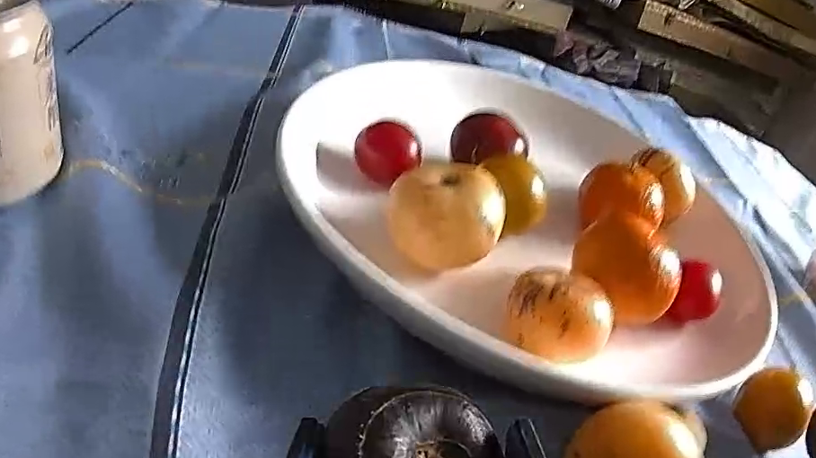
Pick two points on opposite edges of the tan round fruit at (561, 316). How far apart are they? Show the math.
Physical size ≈ 3.9 cm
Edge pixels: (507, 301), (611, 330)
Size in pixels = √((611 - 507)² + (330 - 301)²) = 108 px
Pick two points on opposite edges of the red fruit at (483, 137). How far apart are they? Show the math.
Physical size ≈ 3.8 cm
Edge pixels: (451, 137), (526, 137)
Size in pixels = 526 - 451 = 75 px
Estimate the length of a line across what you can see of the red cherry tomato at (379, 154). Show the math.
Physical size ≈ 3.0 cm
Edge pixels: (360, 169), (412, 131)
Size in pixels = √((412 - 360)² + (169 - 131)²) = 64 px
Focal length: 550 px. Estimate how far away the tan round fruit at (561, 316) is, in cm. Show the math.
Depth = focal length · physical size / size in pixels = 550 · 3.9 / 108 = 19.9 cm
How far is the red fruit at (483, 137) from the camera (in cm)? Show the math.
Depth = focal length · physical size / size in pixels = 550 · 3.8 / 75 = 27.9 cm
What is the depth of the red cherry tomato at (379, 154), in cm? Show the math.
Depth = focal length · physical size / size in pixels = 550 · 3.0 / 64 = 25.8 cm
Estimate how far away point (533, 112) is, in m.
0.347
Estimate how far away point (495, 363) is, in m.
0.165
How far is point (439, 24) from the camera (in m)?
1.270
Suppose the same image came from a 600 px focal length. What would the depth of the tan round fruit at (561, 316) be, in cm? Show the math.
Depth = focal length · physical size / size in pixels = 600 · 3.9 / 108 = 21.7 cm
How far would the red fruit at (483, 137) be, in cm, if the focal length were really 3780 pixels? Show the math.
Depth = focal length · physical size / size in pixels = 3780 · 3.8 / 75 = 191.5 cm
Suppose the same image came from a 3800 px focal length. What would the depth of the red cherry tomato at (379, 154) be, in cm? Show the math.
Depth = focal length · physical size / size in pixels = 3800 · 3.0 / 64 = 178.1 cm
